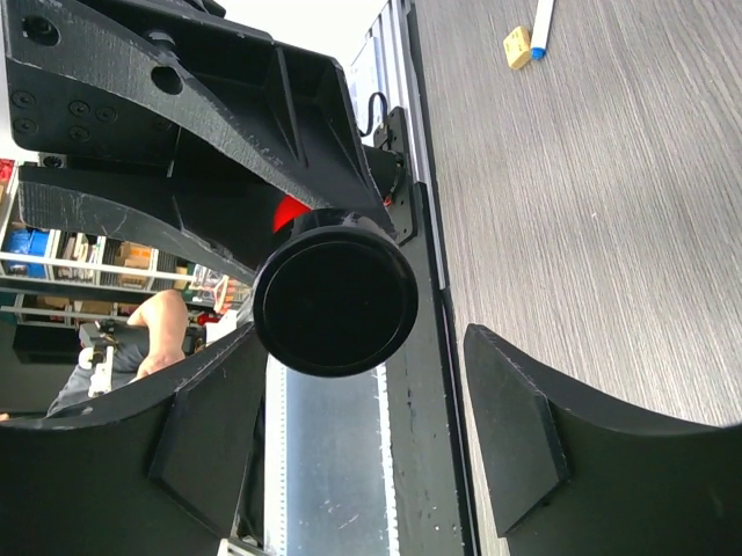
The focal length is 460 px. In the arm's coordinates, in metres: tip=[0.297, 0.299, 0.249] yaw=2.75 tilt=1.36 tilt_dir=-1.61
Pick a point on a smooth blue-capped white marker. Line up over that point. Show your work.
Smooth blue-capped white marker: at (539, 37)
Going straight down, the gripper lands at: (701, 370)
Error right in the image ≈ -0.072 m
Error up in the image ≈ 0.302 m
Image right, in the arm's axes = (cos(yaw), sin(yaw)) = (cos(2.75), sin(2.75)) = (-0.924, 0.382)
Image up, in the arm's axes = (-sin(yaw), cos(yaw)) = (-0.382, -0.924)
Move = error right × image right + error up × image up = -0.072 × (-0.924, 0.382) + 0.302 × (-0.382, -0.924) = (-0.049, -0.307) m
New position = tip + move = (0.297, 0.299) + (-0.049, -0.307) = (0.248, -0.008) m
Distance to move = √((-0.049)² + (-0.307)²) = 0.311 m
Already lined up (within 0.02 m)? 0.311 ≥ 0.02, so no
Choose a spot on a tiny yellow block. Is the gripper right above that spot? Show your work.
Tiny yellow block: at (516, 43)
Going straight down, the gripper lands at: (701, 370)
Error right in the image ≈ -0.094 m
Error up in the image ≈ 0.312 m
Image right, in the arm's axes = (cos(yaw), sin(yaw)) = (cos(2.75), sin(2.75)) = (-0.924, 0.382)
Image up, in the arm's axes = (-sin(yaw), cos(yaw)) = (-0.382, -0.924)
Move = error right × image right + error up × image up = -0.094 × (-0.924, 0.382) + 0.312 × (-0.382, -0.924) = (-0.032, -0.324) m
New position = tip + move = (0.297, 0.299) + (-0.032, -0.324) = (0.265, -0.025) m
Distance to move = √((-0.032)² + (-0.324)²) = 0.326 m
Lined up (within 0.02 m)? 0.326 ≥ 0.02, so no
